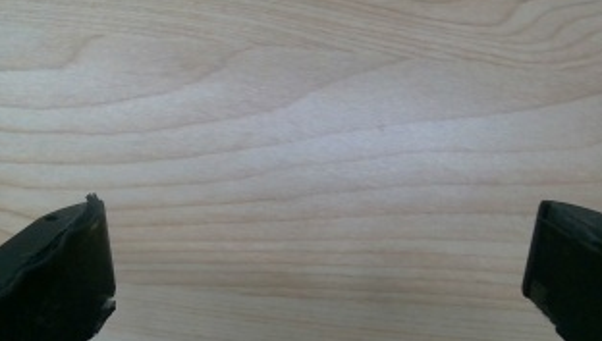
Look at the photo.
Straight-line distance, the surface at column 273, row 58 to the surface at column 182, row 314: 9.2 centimetres.
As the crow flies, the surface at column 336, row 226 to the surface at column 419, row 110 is 4.9 centimetres.
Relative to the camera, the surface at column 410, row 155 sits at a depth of 14.4 centimetres.
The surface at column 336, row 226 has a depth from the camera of 14.0 centimetres.
